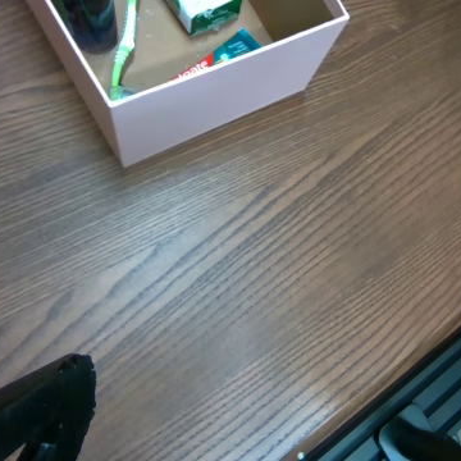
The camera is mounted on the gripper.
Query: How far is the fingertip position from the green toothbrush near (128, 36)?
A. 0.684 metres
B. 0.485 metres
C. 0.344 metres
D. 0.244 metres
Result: C
